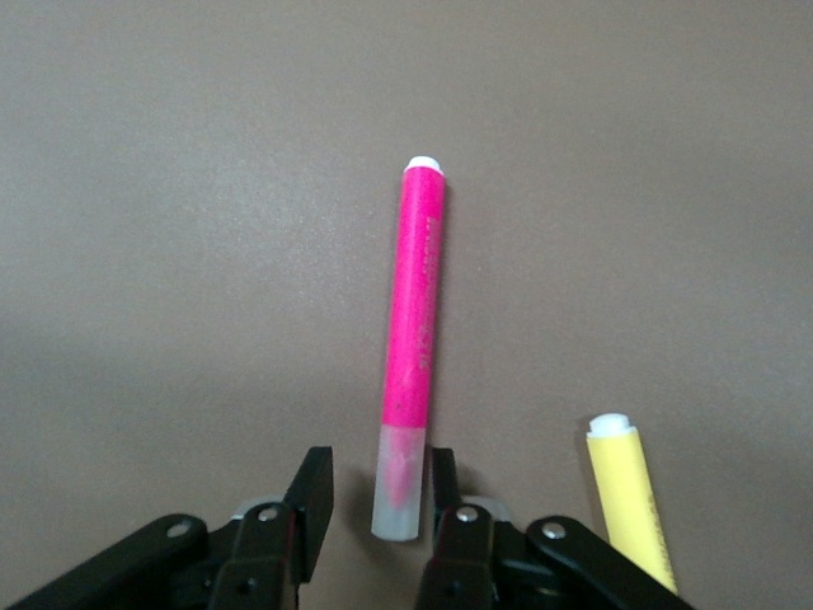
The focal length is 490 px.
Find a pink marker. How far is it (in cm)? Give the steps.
Pixel: (418, 331)
Opposite edges: (394, 541), (426, 157)
Apparent span = √((426 − 394)² + (541 − 157)²) = 385 px
Real span ≈ 13.1 cm
Distance from the camera = focal length × real span / apparent span = 490 × 13.1 / 385 = 16.7 cm
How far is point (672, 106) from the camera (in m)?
0.180
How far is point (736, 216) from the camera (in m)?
0.168
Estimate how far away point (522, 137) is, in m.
0.187
